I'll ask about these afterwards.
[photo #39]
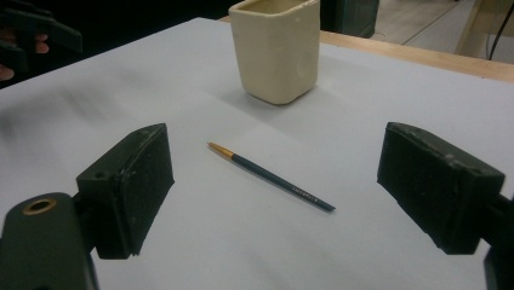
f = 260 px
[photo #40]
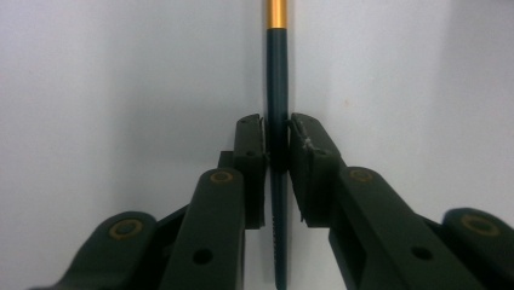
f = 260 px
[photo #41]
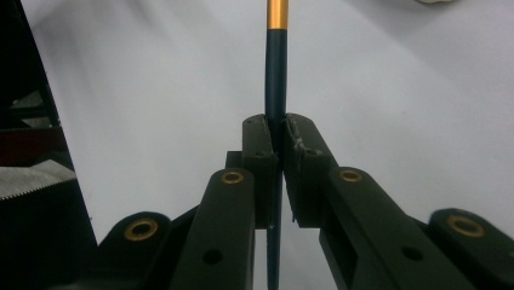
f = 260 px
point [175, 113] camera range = 222 mm
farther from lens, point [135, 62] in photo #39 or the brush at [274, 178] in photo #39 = Point [135, 62] in photo #39
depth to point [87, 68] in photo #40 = 100 mm
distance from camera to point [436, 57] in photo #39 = 415 mm
